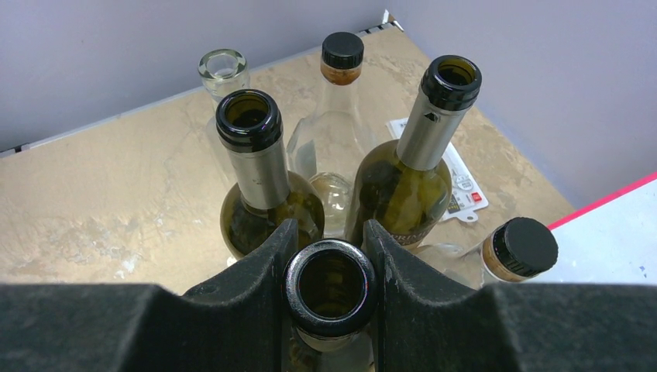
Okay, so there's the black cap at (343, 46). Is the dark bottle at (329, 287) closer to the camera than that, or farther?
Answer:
closer
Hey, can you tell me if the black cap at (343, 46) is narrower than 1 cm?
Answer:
no
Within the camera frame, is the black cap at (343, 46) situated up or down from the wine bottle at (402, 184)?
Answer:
up
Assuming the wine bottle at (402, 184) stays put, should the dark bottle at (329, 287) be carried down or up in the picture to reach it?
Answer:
up
